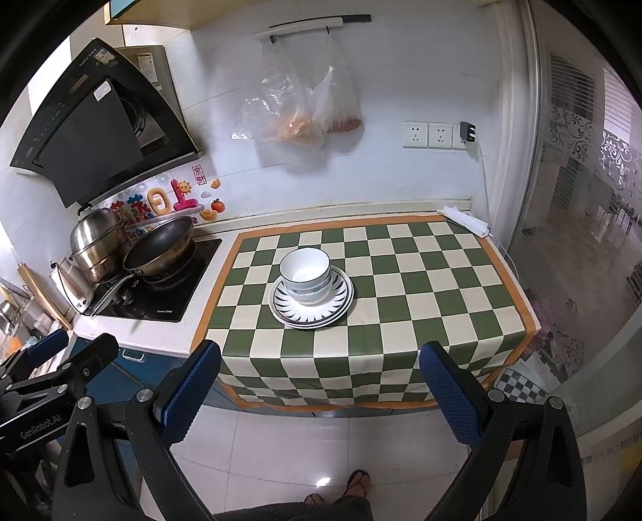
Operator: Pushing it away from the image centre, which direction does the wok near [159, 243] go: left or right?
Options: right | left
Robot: left
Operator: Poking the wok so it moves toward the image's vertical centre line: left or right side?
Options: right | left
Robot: left
